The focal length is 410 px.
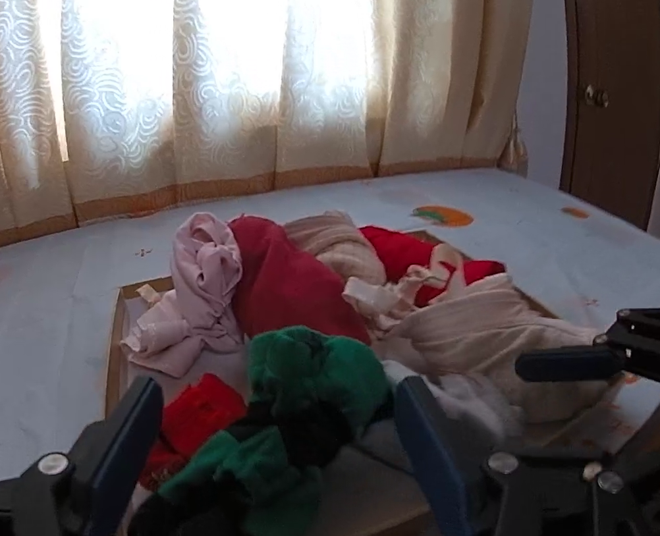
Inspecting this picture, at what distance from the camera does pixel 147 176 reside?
0.527m

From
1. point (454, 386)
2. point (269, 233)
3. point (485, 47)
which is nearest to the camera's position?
point (454, 386)

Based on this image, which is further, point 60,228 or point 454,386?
point 60,228

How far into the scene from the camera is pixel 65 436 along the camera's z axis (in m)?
0.192

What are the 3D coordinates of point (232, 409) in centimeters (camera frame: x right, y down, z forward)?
(-4.7, 7.0, 18.6)

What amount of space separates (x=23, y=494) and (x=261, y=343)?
11.7 centimetres

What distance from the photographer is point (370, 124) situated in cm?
65.2

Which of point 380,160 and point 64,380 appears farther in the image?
point 380,160

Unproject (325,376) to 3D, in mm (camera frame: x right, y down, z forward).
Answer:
(-2, 46, 166)

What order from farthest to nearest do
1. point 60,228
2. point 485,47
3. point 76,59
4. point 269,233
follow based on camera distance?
point 485,47
point 60,228
point 76,59
point 269,233

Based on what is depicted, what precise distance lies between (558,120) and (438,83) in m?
0.496

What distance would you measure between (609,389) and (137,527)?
254 millimetres

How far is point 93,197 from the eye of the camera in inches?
19.84

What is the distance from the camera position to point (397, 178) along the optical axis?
2.258ft

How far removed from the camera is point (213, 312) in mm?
244

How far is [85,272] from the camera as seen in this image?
387 mm

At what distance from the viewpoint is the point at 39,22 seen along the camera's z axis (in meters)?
0.347

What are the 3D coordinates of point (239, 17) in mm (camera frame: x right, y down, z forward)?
(-113, -347, 467)

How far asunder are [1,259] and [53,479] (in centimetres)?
54.1

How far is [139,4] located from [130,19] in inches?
0.96

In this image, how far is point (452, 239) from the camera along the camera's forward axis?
1.488 ft

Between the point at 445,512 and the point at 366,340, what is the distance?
0.162m
